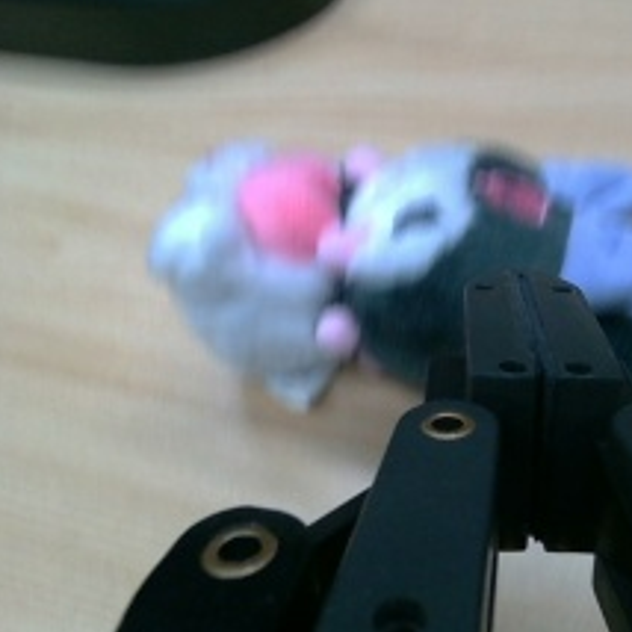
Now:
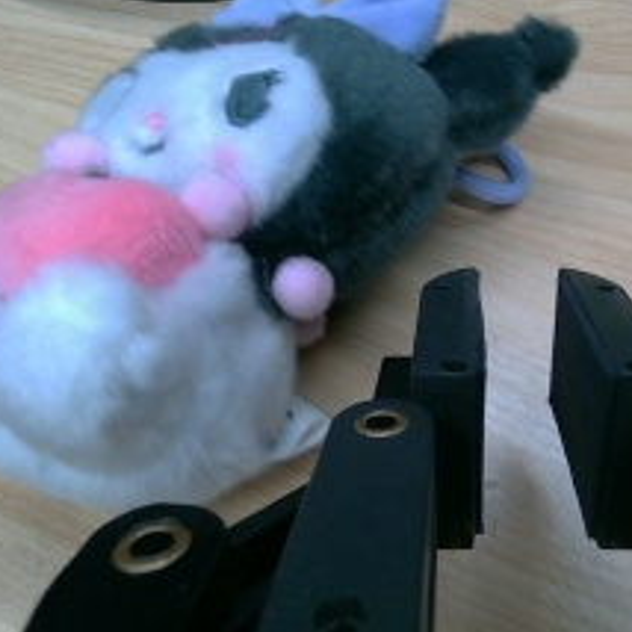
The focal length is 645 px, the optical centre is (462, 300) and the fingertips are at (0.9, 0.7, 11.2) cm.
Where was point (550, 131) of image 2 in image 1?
[468, 113]
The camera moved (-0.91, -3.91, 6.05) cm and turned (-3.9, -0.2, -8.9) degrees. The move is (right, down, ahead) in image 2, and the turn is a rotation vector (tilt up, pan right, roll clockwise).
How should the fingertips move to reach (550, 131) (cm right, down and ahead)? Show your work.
Match in image 1: (468, 113)
Lens distortion: small
Corrected for the turn = (468, 113) rotated by (3.9, 0.2, 8.9) degrees = (503, 68)
Shift in y = 68 - 131 = -63 px
Pixels from centre = 68 - 300 = -232 px
Depth = (focal length * move down - pixels from centre * move ahead) / shift = (645 * (-3.91) - (-232) * 6.05) / (-63) = (-2521.95 - (-1403.6)) / (-63) = -1118.35 / (-63) = 17.8 cm
Right of the camera = (x - centre x) * depth / focal length = (550 - 462) * 17.8 / 645 = 2.4 cm
Down from the camera = (y - centre y) * depth / focal length = (131 - 300) * 17.8 / 645 = -4.7 cm
Offset = (right, down, depth) - fingertips = (2.4, -4.7, 17.8) - (0.9, 0.7, 11.2) = (1.5, -5.4, 6.6) cm
Between the fingers? no
